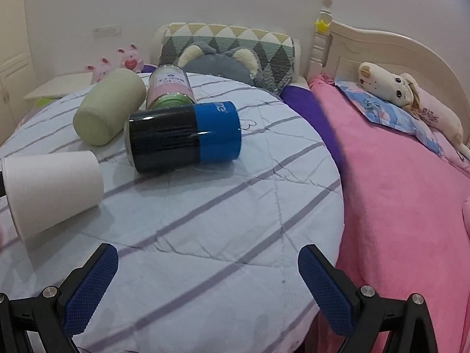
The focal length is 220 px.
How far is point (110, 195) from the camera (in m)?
0.20
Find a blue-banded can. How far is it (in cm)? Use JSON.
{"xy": [164, 138], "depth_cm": 19.1}
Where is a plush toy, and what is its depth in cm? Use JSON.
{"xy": [240, 65], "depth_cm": 81.5}
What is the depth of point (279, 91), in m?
0.90
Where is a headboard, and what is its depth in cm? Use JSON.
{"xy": [342, 46], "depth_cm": 80.6}
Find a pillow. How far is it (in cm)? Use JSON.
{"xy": [379, 111], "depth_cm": 66.5}
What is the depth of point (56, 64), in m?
1.25
